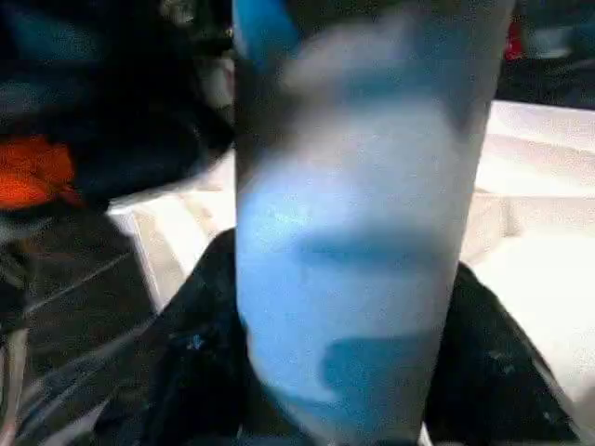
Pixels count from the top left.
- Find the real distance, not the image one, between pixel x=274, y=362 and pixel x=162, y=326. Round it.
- About 1 inch.
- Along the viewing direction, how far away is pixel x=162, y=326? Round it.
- About 3 inches.
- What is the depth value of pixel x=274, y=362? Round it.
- About 3 inches.
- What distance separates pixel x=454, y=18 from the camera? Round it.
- About 2 inches.
